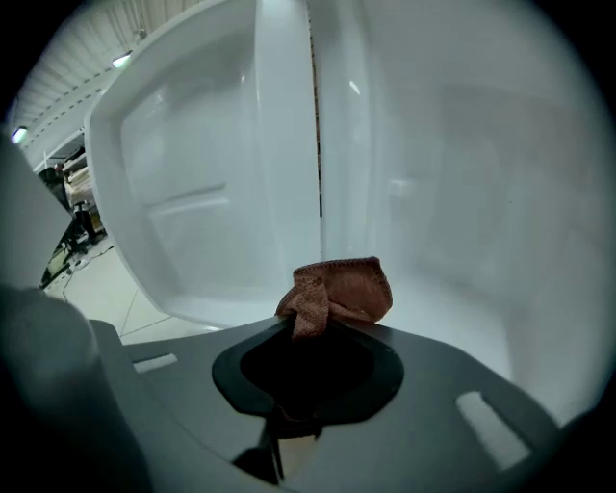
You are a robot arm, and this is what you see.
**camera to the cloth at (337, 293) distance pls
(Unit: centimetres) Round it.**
around 9 centimetres

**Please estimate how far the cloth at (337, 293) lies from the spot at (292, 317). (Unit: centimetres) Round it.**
around 3 centimetres

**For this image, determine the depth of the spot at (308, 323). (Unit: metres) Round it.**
around 0.08 metres

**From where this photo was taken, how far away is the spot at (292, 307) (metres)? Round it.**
around 0.09 metres

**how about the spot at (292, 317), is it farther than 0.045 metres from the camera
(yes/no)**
yes

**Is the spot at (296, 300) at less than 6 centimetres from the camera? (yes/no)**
no

